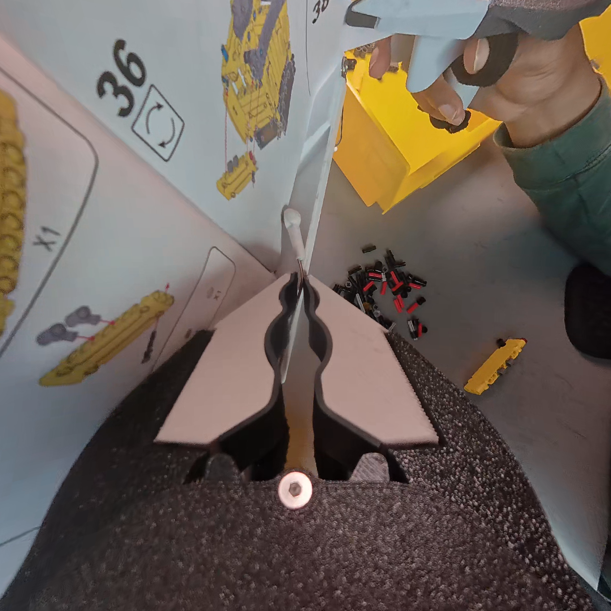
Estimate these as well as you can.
How far into the scene is the spot at pixel (x=481, y=212), counting from the camera? Answer: 0.382m
Tell me the distance from the viewpoint to the spot at pixel (x=228, y=16). Answer: 0.079m
From the camera's point of view, which is nearer: the spot at pixel (x=397, y=337) or the spot at pixel (x=568, y=286)? Answer: the spot at pixel (x=397, y=337)
Please identify which of the spot at pixel (x=309, y=160) and the spot at pixel (x=416, y=439) is nearest the camera. Answer: the spot at pixel (x=416, y=439)
What's the distance to the spot at pixel (x=476, y=446) from the camera position? Answer: 0.064m
